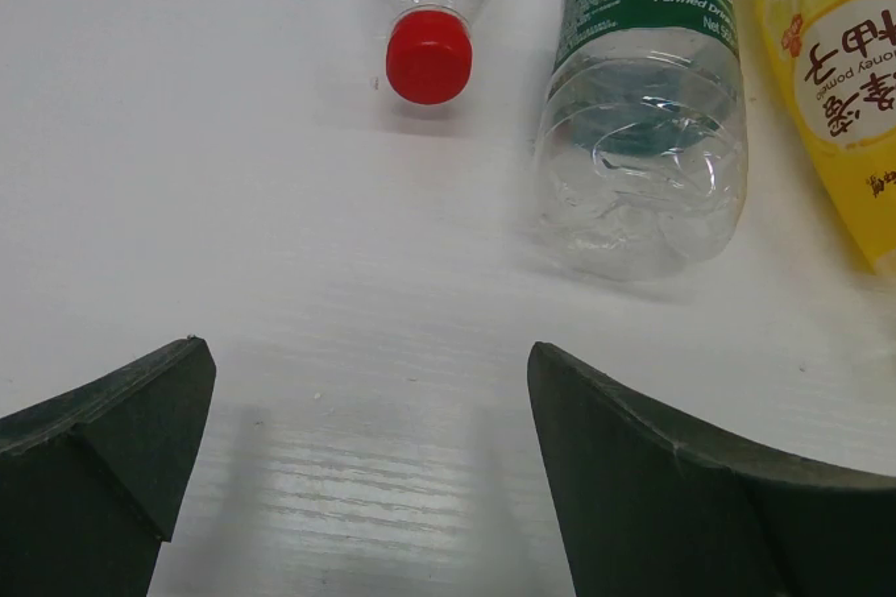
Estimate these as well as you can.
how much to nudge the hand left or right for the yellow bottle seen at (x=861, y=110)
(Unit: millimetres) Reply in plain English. Seen from the wrist camera, the yellow bottle seen at (x=861, y=110) is offset from the fingertips by 169 millimetres right.
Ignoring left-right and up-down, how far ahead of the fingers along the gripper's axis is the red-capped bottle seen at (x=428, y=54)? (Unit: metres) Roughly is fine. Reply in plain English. The gripper's remaining advance to be level with the red-capped bottle seen at (x=428, y=54) is 0.11 metres.
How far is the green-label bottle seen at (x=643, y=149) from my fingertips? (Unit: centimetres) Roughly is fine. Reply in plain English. The green-label bottle seen at (x=643, y=149) sits 10 centimetres from the gripper's fingertips.
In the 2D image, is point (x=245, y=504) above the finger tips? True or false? False.
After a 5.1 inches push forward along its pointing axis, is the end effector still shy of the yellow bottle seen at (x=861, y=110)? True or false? False
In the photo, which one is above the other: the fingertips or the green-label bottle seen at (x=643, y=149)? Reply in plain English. The green-label bottle seen at (x=643, y=149) appears above the fingertips in the photo.
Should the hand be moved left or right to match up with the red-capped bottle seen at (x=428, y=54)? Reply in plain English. In the photo, the red-capped bottle seen at (x=428, y=54) is found to the right of the gripper.
